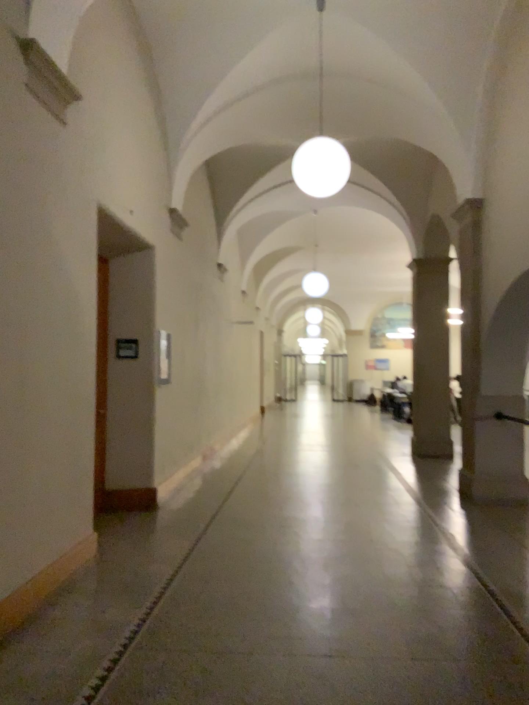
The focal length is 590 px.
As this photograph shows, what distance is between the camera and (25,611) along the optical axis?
3.18m

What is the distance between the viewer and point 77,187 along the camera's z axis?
4133mm

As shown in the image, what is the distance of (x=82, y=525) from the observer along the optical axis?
418cm

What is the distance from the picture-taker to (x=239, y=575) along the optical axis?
392 cm

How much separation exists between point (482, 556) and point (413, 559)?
1.73 ft

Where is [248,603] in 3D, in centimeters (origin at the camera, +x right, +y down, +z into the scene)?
(-9, 153, 349)

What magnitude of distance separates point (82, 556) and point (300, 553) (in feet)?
5.09

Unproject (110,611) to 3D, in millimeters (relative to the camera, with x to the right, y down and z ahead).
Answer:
(-872, 1518, 3365)

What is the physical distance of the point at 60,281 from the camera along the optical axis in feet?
12.7

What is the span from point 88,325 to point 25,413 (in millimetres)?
1171

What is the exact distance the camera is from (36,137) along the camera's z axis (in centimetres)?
350

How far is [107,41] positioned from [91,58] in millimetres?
531

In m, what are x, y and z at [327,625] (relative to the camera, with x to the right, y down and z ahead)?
(0.35, 1.52, 3.21)

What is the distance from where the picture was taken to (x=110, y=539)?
4.70 meters

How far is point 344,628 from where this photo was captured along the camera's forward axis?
3.17 m

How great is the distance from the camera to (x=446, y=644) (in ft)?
9.81
